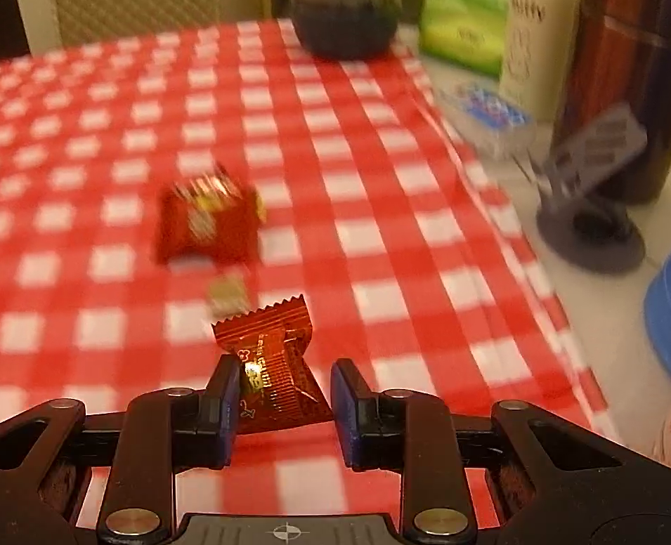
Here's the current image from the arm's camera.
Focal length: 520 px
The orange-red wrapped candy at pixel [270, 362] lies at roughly 6 in from the camera.
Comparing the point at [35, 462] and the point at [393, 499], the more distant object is the point at [393, 499].
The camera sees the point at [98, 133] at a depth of 18 in.
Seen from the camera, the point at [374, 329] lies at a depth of 12 in.
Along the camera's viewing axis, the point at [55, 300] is 12 in out.
